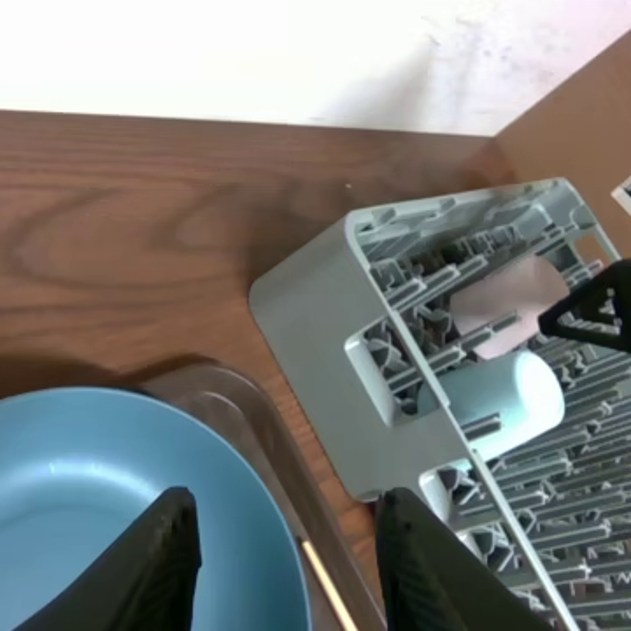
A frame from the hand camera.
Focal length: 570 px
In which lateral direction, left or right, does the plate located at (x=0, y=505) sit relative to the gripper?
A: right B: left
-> B
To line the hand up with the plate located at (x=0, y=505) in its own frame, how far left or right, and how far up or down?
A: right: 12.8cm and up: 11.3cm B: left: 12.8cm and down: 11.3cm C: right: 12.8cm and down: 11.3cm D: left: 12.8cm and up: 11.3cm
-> B
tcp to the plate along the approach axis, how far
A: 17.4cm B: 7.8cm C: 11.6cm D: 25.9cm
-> C
